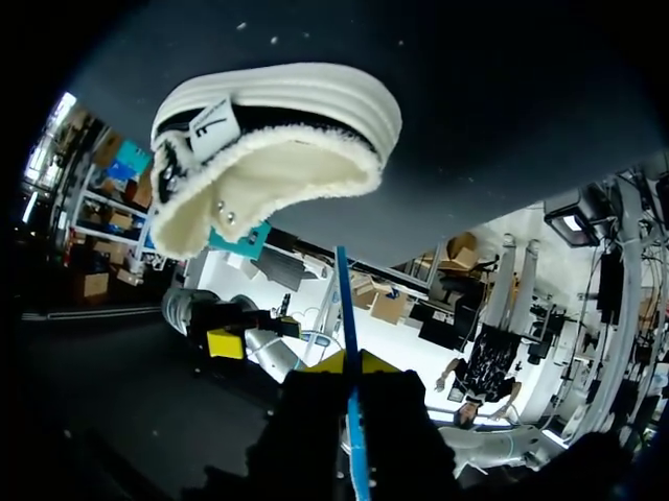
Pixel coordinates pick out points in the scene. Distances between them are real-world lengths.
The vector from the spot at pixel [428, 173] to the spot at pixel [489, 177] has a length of 0.05 metres.
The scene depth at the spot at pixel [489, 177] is 0.12 metres.
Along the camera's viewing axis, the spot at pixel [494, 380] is 1.29 metres out.
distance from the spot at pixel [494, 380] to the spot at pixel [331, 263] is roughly 1.61 metres
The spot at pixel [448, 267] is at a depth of 2.04 metres.
